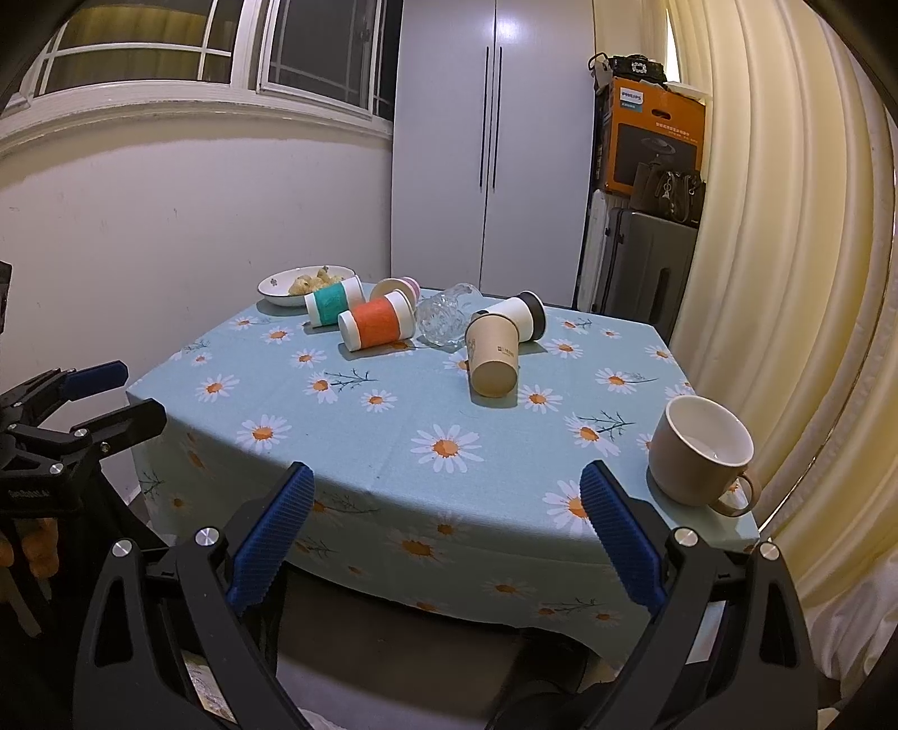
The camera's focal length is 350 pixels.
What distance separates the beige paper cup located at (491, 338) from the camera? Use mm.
387 millimetres

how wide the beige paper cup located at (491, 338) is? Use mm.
55 millimetres

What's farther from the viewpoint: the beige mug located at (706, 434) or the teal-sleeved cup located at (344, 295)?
the teal-sleeved cup

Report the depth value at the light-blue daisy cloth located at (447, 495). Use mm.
268 millimetres

